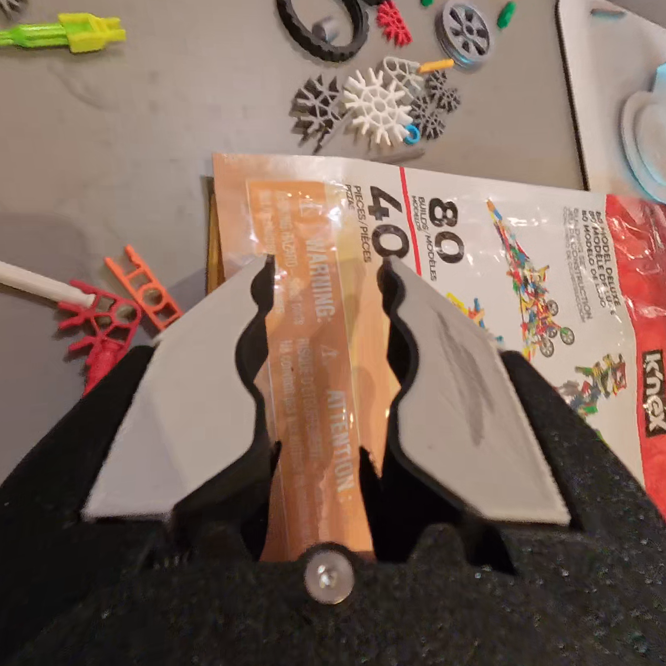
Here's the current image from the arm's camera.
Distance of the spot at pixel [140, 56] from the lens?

about 15.2 centimetres

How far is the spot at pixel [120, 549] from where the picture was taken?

about 6.0 centimetres

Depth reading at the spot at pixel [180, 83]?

about 15.8 centimetres

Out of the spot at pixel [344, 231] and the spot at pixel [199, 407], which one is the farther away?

the spot at pixel [344, 231]

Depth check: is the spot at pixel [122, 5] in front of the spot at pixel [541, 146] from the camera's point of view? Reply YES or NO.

YES

